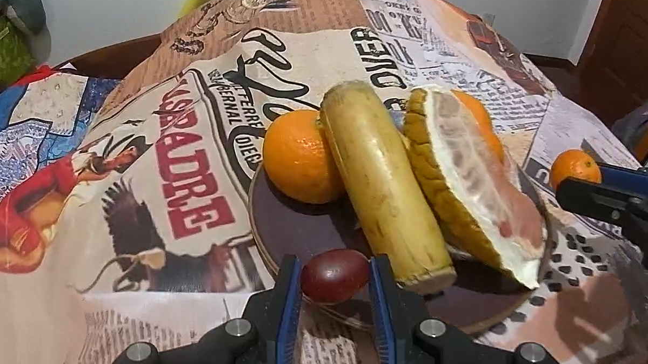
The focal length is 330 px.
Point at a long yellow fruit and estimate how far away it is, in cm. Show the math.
Location: (398, 221)
Opposite edges: (351, 203), (414, 176)
Span in pixels = √((414 − 351)² + (203 − 176)²) = 69 px
True span ≈ 3.1 cm
Depth = focal length × true span ÷ span in pixels = 330 × 3.1 ÷ 69 = 14.8 cm
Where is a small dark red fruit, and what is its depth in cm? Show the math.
Location: (332, 277)
Opposite edges: (334, 249), (334, 303)
Span in pixels = 303 − 249 = 54 px
True span ≈ 2.0 cm
Depth = focal length × true span ÷ span in pixels = 330 × 2.0 ÷ 54 = 12.2 cm
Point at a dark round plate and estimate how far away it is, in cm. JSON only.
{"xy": [482, 296], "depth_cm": 15.6}
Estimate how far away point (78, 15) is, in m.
0.938
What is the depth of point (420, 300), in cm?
9.1
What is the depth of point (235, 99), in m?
0.279
